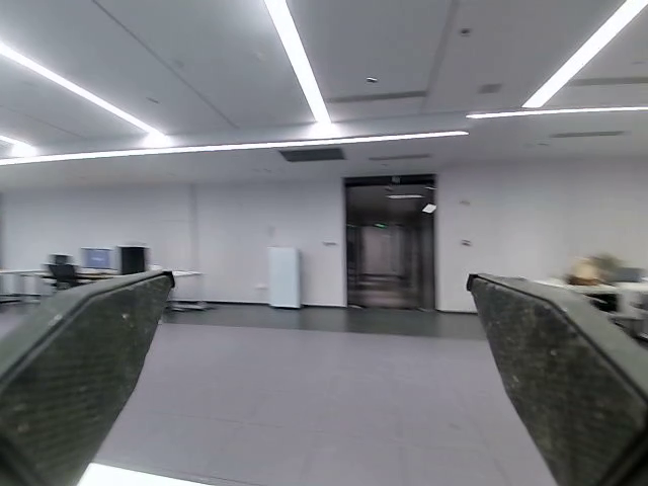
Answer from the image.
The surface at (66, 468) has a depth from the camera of 7.4 centimeters.
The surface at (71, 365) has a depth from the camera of 7.2 centimeters.
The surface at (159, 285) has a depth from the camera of 9.2 centimeters.
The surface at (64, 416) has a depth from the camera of 7.2 centimeters.
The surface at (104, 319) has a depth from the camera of 7.5 centimeters.
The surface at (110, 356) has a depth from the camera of 7.7 centimeters.
